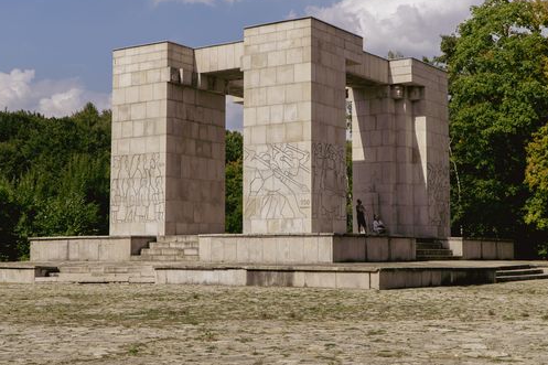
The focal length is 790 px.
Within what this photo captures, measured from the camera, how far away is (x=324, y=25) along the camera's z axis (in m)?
26.2

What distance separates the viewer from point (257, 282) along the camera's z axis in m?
18.5

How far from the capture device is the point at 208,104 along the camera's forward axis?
30.7 meters

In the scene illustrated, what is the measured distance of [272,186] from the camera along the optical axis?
1022 inches

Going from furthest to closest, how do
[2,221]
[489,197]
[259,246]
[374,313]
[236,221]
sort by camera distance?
1. [236,221]
2. [489,197]
3. [2,221]
4. [259,246]
5. [374,313]

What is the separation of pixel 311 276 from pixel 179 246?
9.38m

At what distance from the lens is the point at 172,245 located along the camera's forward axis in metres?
26.9

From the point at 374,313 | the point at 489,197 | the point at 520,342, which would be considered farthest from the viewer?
the point at 489,197

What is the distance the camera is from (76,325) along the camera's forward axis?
1096 centimetres

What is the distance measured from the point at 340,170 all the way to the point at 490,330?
1607cm

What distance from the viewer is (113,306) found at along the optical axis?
13995 millimetres

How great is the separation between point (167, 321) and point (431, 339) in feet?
12.7

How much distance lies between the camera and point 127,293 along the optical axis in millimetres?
16878

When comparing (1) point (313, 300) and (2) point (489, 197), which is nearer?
(1) point (313, 300)

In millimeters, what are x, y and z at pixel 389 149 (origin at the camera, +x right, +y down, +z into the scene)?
(4689, -1341, 32108)

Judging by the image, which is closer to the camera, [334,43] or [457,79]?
[334,43]

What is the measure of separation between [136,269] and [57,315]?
1019 centimetres

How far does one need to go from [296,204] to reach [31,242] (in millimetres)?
9889

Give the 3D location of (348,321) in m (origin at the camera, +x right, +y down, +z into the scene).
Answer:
(1.07, 1.98, 11.39)

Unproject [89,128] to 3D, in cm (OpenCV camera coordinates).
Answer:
(-1728, -507, 7446)

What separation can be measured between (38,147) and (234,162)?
59.4 feet

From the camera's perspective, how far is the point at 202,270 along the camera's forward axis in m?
19.2

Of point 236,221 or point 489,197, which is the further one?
point 236,221
